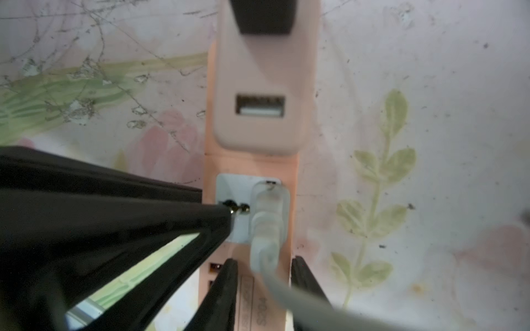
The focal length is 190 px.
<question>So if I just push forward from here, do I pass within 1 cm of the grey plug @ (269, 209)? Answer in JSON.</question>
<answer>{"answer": false}</answer>
